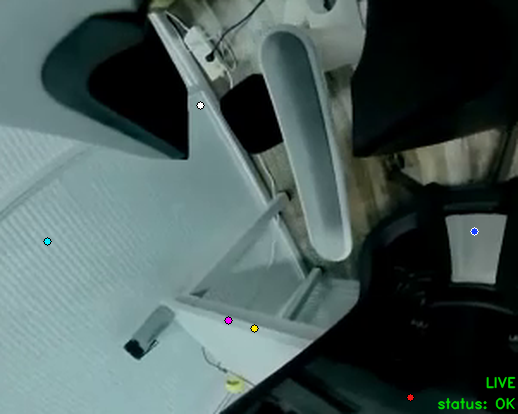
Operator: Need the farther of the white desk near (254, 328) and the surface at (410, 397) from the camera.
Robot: the white desk near (254, 328)
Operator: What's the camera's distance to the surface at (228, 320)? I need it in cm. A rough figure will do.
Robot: roughly 58 cm
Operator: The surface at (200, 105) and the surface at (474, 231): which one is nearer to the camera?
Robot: the surface at (474, 231)
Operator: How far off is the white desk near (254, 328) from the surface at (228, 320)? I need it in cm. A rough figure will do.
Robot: roughly 9 cm
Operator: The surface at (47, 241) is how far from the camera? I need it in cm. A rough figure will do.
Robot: roughly 68 cm
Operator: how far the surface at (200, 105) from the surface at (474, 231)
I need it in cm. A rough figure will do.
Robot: roughly 110 cm
